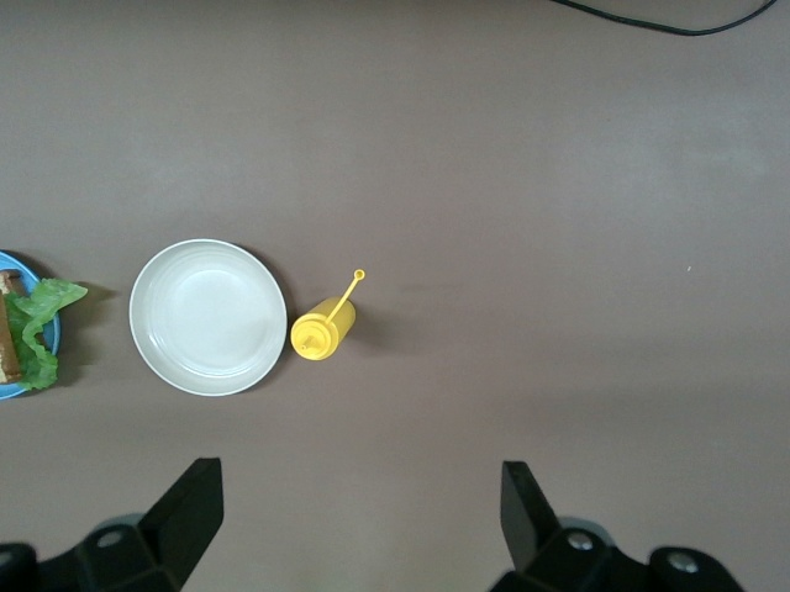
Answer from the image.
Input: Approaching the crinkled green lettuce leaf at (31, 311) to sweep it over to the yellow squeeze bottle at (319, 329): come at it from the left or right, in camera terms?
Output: left
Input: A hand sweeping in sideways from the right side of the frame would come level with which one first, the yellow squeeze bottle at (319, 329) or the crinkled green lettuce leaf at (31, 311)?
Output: the yellow squeeze bottle
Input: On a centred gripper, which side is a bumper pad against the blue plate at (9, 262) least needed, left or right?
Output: right
